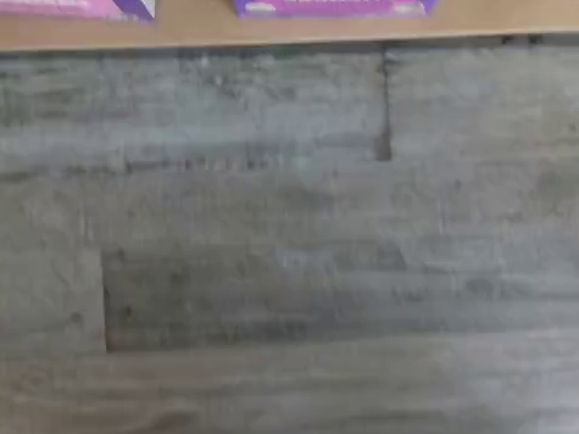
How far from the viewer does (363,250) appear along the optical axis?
59.7cm

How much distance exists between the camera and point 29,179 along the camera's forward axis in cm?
60.1

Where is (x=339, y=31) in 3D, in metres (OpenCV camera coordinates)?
(0.036, -0.134, 0.534)

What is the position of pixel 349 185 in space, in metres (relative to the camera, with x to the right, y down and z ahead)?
(0.049, -0.025, 0.599)

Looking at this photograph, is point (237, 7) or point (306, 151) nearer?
point (237, 7)

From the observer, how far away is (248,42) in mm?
537

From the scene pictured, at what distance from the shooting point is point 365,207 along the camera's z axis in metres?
0.598

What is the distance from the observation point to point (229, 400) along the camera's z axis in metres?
0.594

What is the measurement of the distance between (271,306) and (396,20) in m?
0.242

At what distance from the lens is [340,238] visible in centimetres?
59.7

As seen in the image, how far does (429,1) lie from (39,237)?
35.3 cm

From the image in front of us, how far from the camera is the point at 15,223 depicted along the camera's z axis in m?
0.600

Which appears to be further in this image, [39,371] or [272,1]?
[39,371]

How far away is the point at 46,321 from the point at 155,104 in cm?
19.7

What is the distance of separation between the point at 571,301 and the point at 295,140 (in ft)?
0.842

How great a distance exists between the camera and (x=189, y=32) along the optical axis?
534 millimetres

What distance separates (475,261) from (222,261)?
0.206m

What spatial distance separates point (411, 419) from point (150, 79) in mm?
348

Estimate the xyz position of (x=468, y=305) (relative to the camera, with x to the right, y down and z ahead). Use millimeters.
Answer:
(145, 71, 595)

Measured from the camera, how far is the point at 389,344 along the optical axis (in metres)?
0.594
